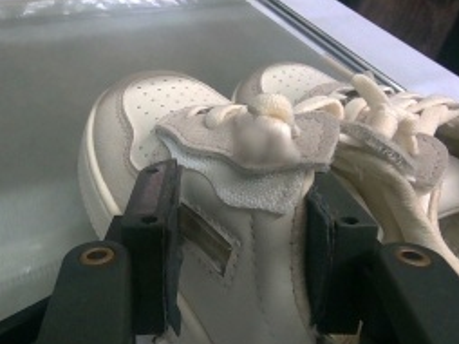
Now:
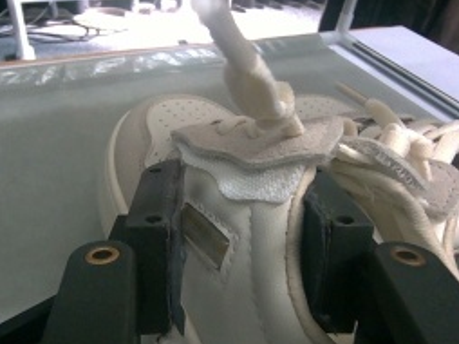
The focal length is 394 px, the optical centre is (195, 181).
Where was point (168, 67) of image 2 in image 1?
[97, 11]
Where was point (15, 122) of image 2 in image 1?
out of view
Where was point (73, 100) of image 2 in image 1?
[5, 37]
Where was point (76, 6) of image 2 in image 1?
out of view
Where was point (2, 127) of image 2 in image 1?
out of view
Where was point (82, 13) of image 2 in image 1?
out of view
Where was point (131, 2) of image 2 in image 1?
out of view
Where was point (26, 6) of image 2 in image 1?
out of view
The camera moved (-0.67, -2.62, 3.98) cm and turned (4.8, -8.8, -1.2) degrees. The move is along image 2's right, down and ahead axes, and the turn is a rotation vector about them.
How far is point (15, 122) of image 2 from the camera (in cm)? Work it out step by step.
In image 1: out of view, so can't triangulate
Depth: about 24.1 cm
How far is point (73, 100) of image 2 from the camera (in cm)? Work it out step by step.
In image 1: (5, 37)
Lens distortion: small
Without the rotation = (5, 37) rotated by (-4.8, 8.8, 1.2) degrees = (81, 77)
Disparity in y = 77 - 100 = -23 px
Pixels from centre = 77 - 181 = -104 px
Depth = (focal length * move down - pixels from centre * move ahead) / disparity = (394 * (-2.62) - (-104) * 3.98) / (-23) = (-1032.28 - (-413.92)) / (-23) = -618.36 / (-23) = 26.9 cm
